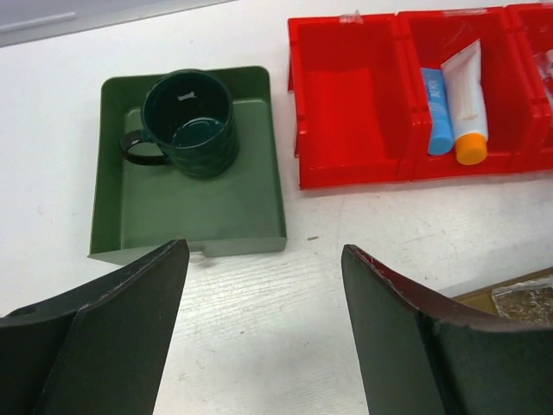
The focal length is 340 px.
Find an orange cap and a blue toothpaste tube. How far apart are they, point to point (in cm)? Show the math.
Orange cap: pixel (472, 150), depth: about 32.7 cm
Blue toothpaste tube: pixel (437, 111), depth: about 35.9 cm
Offset across the image: about 5.1 cm
Depth offset = 35.9 - 32.7 = 3.2 cm
Distance = sqrt(offset across the image^2 + depth offset^2) = sqrt(5.1^2 + 3.2^2) = 6.0 cm
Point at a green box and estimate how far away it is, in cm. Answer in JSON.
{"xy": [251, 156], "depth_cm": 39.9}
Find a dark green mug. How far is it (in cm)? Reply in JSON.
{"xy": [189, 121], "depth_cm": 39.8}
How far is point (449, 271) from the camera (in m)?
0.362
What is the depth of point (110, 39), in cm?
45.5
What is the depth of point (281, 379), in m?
0.333
